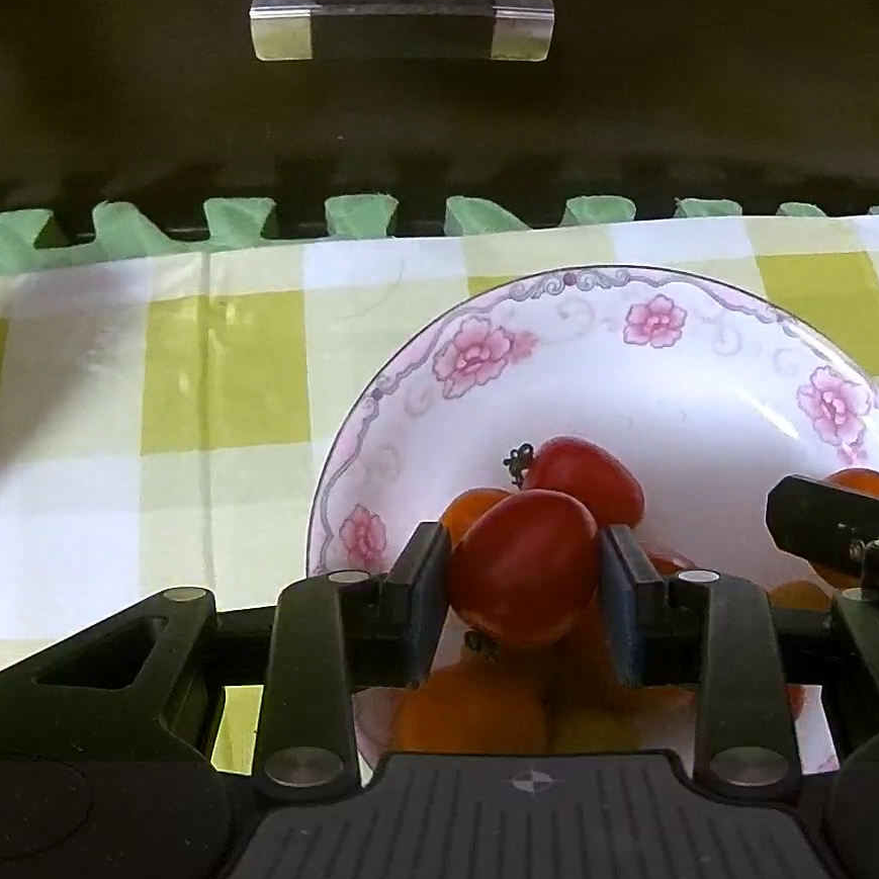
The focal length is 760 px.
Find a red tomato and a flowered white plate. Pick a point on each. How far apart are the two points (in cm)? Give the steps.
Red tomato: pixel (524, 573), depth ≈ 13.9 cm
Flowered white plate: pixel (715, 394), depth ≈ 24.0 cm
Offset in the image plane ≈ 6.8 cm
Depth offset = 24.0 - 13.9 = 10.1 cm
Straight-line distance = √(offset in the image plane² + depth offset²) = √(6.8² + 10.1²) = 12.2 cm
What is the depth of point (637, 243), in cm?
28.1
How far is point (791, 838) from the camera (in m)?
0.050
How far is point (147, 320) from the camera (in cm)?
23.4
